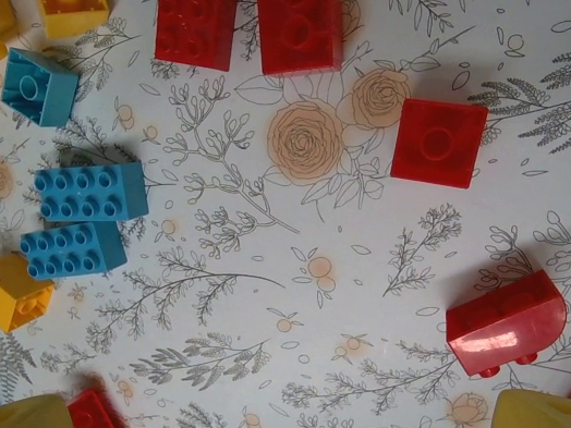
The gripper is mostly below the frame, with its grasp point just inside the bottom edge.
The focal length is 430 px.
The gripper's vertical error to the blue lego seen at (39, 87), expressed in its own frame, is 5 centimeters up.
The gripper's vertical error to the red block seen at (439, 138), expressed in its own frame, is 4 centimeters up.
The gripper's vertical error to the red lego seen at (299, 19), expressed in its own frame, is 8 centimeters up.
Laterally, the blue lego seen at (39, 87) lies away from the gripper tips by 13 centimeters left.
The along-axis distance from the fingertips to the red block seen at (439, 138) works out to 10 centimeters.
